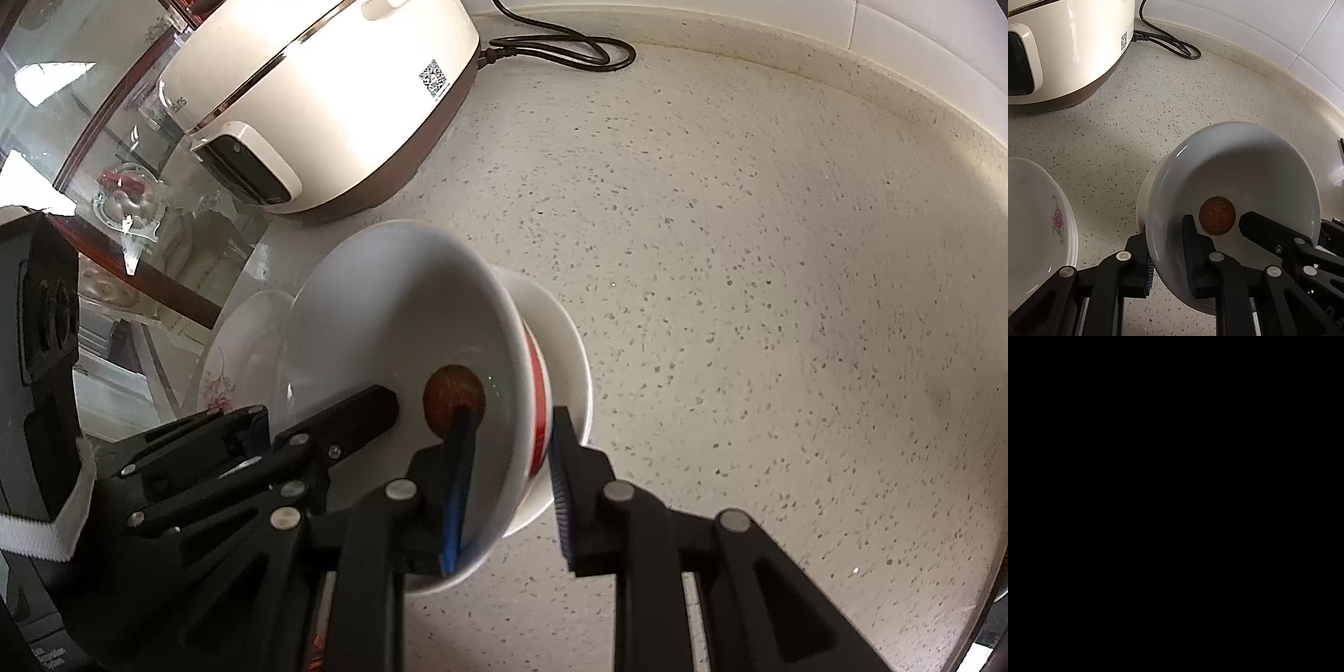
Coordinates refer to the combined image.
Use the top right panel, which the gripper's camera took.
The estimated depth of the surface at 1124,118 from the camera is 22.5 cm.
The distance between the camera and the speckled bench near 1203,88 comes out to 28.2 cm.
The 3D distance between the cream rice cooker near 1049,30 and the surface at 1239,80 comes to 31.8 cm.
Measured from the camera, the closer of the surface at 1257,231 and the surface at 1239,80 is the surface at 1257,231.
Of the pair the surface at 1149,58 and the cream rice cooker near 1049,30, the one farther out is the surface at 1149,58.
